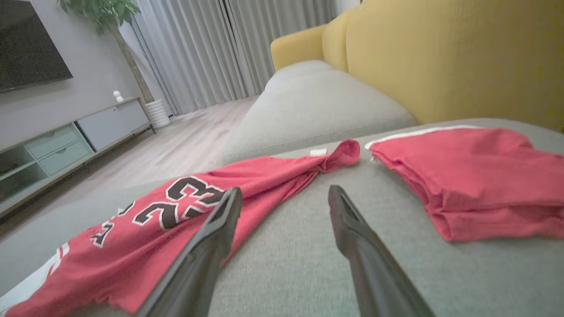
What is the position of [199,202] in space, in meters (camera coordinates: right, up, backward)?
(-0.091, -0.029, -0.240)

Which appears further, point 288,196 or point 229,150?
point 229,150

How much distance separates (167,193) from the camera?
260 millimetres

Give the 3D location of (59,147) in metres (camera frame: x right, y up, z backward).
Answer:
(-1.835, 0.234, -1.717)

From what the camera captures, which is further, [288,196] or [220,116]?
[220,116]

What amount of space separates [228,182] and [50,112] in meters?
2.75

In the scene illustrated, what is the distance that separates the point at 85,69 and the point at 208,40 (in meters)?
1.66

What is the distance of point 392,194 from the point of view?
0.773 ft

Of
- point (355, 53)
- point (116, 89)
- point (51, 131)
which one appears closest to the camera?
point (355, 53)

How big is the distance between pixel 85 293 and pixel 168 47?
4.09 m

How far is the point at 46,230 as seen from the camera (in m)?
0.39

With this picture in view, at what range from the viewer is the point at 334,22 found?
1.72 meters

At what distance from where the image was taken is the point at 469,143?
227 mm

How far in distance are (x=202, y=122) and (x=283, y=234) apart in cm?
282.8

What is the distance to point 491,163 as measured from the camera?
0.19 metres

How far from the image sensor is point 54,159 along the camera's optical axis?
1.67m

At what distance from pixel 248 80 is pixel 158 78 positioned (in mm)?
1503

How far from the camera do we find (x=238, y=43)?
325.1cm

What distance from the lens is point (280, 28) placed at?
311.6 cm

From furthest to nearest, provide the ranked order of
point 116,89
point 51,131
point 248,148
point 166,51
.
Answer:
point 166,51 > point 116,89 > point 51,131 > point 248,148

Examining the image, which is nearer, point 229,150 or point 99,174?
point 229,150

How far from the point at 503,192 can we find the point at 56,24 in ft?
11.69

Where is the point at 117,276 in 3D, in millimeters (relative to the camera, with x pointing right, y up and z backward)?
(-157, -96, -202)
